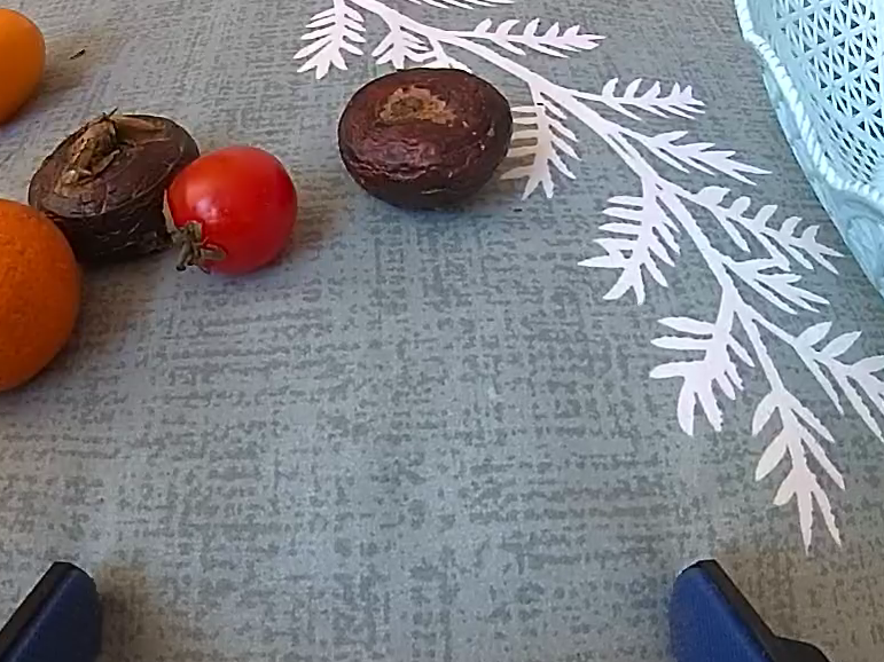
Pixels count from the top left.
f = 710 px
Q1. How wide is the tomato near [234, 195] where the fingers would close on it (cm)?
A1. 2.5 cm.

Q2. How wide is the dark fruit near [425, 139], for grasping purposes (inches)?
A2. 1.5 in.

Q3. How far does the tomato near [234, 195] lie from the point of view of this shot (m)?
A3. 0.136 m.

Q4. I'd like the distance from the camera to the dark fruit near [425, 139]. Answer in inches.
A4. 5.6 in.

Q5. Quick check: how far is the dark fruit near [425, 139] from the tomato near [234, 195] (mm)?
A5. 42 mm.

